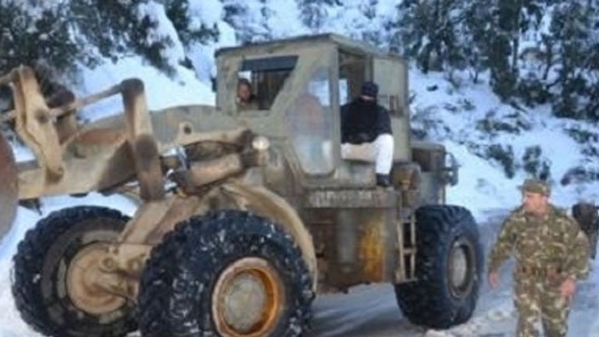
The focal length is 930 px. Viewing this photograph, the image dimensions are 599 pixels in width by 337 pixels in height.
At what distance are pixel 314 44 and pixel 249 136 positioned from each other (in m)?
1.11

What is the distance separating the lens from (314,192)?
23.3ft

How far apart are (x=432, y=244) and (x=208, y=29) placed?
41.9ft

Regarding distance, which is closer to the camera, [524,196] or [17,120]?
[17,120]

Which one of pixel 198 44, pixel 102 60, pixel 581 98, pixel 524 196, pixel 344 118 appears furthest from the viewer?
pixel 581 98

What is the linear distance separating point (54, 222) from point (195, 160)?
49.1 inches

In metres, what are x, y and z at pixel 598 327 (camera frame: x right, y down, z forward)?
(2.70, 1.43, 8.43)

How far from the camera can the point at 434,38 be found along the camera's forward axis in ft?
130

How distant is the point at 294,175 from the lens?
718cm

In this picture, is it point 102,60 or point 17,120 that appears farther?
point 102,60

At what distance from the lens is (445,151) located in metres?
9.58

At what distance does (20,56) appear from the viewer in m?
12.6

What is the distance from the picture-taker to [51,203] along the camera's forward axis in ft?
41.6

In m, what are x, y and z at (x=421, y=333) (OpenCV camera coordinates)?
(1.05, 1.42, 8.04)

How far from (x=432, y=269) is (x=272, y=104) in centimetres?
196

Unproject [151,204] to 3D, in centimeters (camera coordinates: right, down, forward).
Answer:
(-103, 25, 650)

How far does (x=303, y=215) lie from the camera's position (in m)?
7.37

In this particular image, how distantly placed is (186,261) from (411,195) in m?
2.79

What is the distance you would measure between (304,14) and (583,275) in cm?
3361

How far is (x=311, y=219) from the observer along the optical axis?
7.49 m

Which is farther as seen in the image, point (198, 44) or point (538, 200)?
point (198, 44)

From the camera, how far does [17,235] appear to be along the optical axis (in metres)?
10.5

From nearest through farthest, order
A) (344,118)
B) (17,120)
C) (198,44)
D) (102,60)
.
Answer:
(17,120)
(344,118)
(102,60)
(198,44)
